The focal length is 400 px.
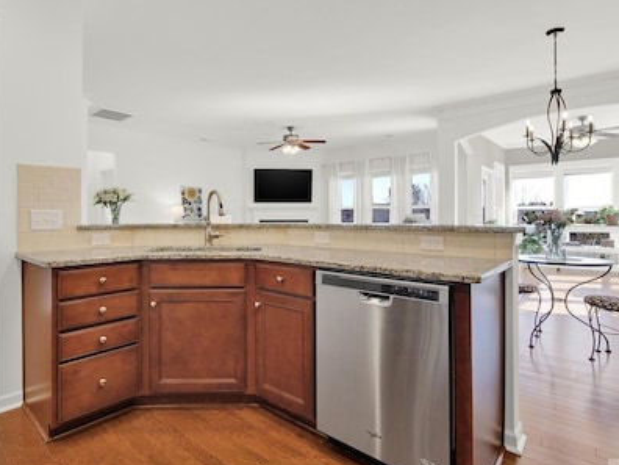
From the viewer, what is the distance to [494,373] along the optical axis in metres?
1.94

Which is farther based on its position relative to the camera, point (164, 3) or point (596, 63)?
point (596, 63)

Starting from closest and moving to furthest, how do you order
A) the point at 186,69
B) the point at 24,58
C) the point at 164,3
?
the point at 24,58 < the point at 164,3 < the point at 186,69

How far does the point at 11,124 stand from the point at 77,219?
2.29 feet

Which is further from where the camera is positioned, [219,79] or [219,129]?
[219,129]

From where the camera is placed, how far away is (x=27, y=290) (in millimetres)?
2208

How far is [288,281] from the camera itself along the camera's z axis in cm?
216

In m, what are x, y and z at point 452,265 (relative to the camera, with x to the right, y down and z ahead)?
(0.64, 0.15, 1.90)

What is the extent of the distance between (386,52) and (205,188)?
208 inches

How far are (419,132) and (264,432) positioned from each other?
6921mm

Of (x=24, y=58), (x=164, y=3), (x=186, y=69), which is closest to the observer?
(x=24, y=58)

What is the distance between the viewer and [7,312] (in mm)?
2226

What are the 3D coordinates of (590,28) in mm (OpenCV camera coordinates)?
(2400, -1774, 3651)

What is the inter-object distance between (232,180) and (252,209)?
811 millimetres

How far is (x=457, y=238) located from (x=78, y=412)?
221cm

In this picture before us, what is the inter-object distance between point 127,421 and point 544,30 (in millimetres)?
4401

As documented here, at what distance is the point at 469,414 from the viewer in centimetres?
163

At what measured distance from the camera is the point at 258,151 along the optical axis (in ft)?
29.5

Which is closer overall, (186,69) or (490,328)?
(490,328)

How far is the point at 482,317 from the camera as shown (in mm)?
1743

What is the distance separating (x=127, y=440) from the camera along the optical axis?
1982 mm

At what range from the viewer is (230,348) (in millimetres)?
2323

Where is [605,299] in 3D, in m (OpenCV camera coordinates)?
(2.38, 0.54, 3.54)
